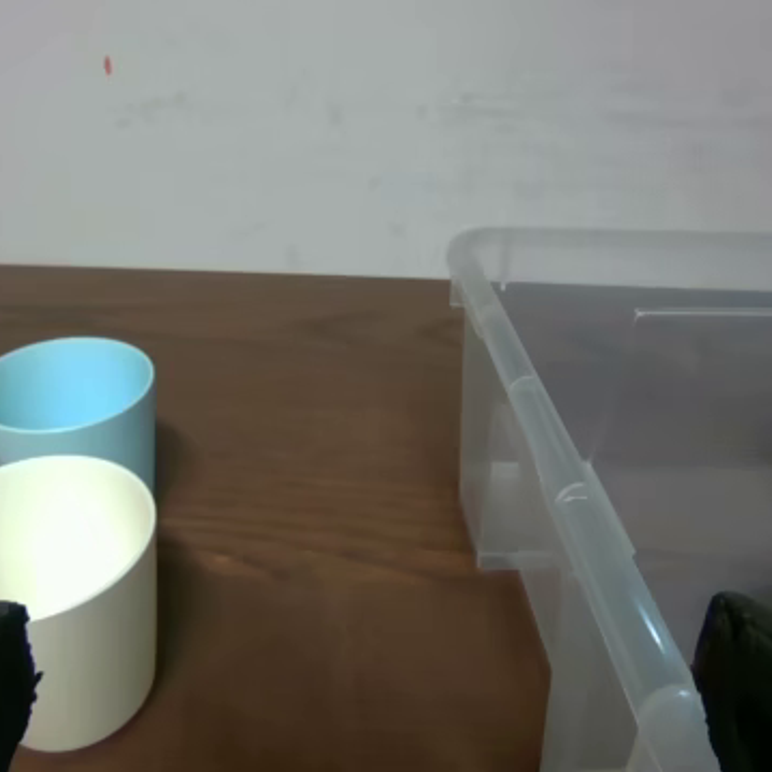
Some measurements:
Input: If the camera swivels sideways, in which direction, right or left, is the container @ (678, 353) lost before it is ever centred?
a. left
b. right
Output: a.
Input: Does moving the light blue cup to the image centre require decreasing its x-coordinate?
a. no
b. yes
Output: a.
Input: If the camera pans left, does the light blue cup leave the frame later or earlier than whatever is at the centre right now?
a. later
b. earlier
Output: a.
